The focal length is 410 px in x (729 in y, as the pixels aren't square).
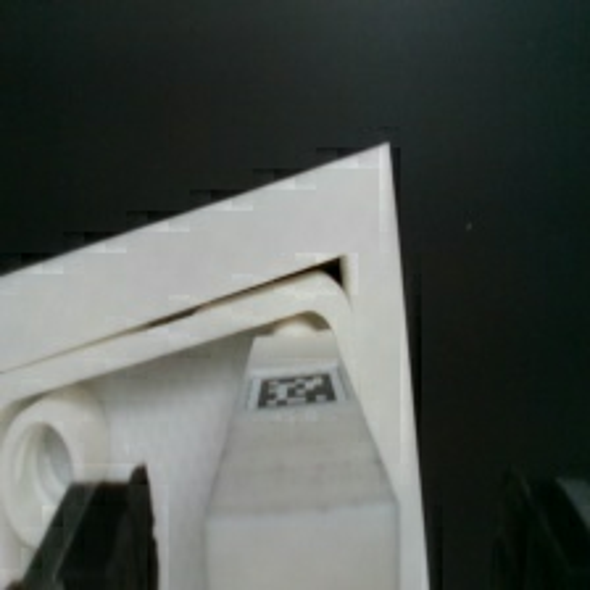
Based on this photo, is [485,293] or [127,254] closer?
[127,254]

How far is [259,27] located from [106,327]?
0.097 metres

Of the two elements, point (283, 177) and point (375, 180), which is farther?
point (283, 177)

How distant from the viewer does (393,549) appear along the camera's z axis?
6.5 centimetres

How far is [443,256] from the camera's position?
0.192 m

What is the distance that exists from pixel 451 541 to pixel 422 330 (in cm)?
5.9

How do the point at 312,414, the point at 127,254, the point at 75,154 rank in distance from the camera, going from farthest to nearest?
the point at 75,154, the point at 127,254, the point at 312,414

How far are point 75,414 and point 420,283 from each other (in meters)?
0.152

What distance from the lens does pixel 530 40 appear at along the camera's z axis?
187mm

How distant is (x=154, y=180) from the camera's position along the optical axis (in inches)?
7.42

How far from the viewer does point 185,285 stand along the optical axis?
16.3 cm

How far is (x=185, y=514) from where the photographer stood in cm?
19.4

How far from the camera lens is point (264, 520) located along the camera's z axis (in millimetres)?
65

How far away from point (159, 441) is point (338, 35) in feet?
0.433

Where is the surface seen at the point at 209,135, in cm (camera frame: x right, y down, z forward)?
(-4.1, -3.9, 18.8)

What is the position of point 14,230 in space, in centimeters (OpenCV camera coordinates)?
(-12.9, -1.5, 18.8)

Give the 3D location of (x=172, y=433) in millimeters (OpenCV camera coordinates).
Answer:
(-58, 37, 192)

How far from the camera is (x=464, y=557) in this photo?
200 mm

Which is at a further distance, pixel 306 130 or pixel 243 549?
pixel 306 130

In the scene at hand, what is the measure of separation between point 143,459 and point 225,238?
76 millimetres

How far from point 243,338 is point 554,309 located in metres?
0.144

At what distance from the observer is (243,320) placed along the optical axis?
6.43 inches

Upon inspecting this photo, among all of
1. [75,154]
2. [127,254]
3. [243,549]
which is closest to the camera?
[243,549]
